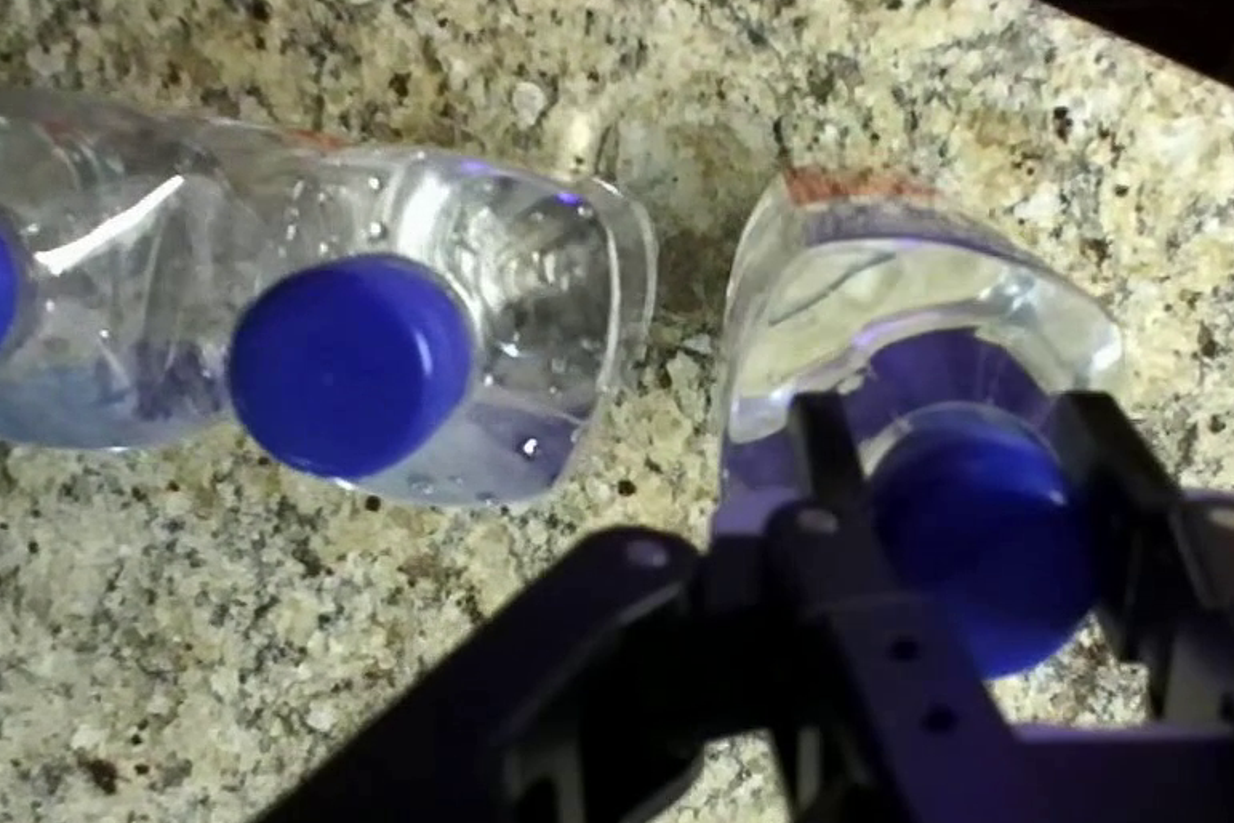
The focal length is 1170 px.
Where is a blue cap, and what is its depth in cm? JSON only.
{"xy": [981, 546], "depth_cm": 15.1}
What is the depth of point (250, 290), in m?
0.213
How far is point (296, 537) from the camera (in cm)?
34.8
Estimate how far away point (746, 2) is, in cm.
32.8
